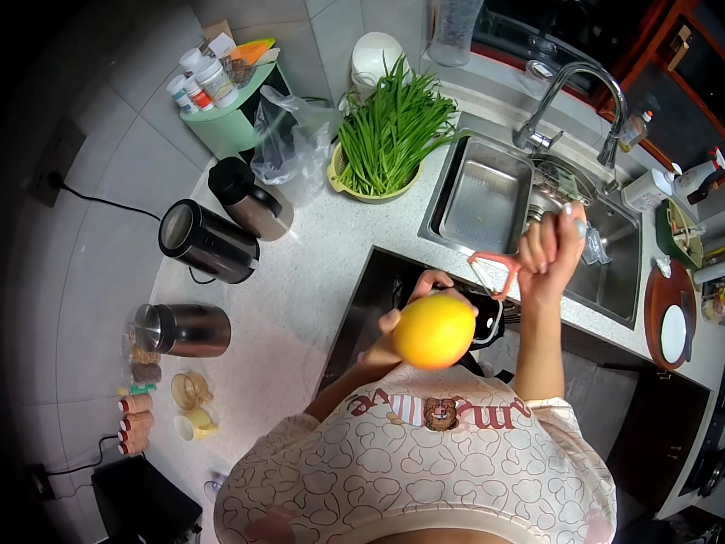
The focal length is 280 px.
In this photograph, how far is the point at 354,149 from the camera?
65.1cm

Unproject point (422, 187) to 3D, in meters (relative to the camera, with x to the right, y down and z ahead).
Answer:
(0.160, -0.227, 0.712)

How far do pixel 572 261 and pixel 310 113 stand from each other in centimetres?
52.1

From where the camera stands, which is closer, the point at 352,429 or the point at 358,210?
the point at 352,429

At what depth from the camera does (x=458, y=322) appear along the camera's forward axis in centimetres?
26.2

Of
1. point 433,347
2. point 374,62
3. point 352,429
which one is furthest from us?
point 374,62

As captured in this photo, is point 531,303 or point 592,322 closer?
point 531,303

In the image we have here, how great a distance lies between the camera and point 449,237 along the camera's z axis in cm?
67.8

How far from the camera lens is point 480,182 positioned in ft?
2.69

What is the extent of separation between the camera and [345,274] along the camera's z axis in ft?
2.23

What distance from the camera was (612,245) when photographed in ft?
2.47

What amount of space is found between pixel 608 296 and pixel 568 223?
86.9cm

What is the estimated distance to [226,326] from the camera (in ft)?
2.20

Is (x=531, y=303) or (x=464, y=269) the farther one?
(x=464, y=269)

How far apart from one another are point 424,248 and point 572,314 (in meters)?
0.46

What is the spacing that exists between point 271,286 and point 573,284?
105.9cm

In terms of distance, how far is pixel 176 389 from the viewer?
611mm

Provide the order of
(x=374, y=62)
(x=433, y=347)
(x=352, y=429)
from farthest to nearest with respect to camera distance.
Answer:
1. (x=374, y=62)
2. (x=433, y=347)
3. (x=352, y=429)

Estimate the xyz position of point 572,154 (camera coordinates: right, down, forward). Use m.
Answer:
(0.690, -0.403, 0.673)

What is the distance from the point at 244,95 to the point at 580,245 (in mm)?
657

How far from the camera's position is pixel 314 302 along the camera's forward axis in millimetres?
675

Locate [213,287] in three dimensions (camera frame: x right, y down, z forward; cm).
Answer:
(-42.9, 4.2, 72.0)

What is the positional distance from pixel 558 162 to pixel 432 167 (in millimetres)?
452
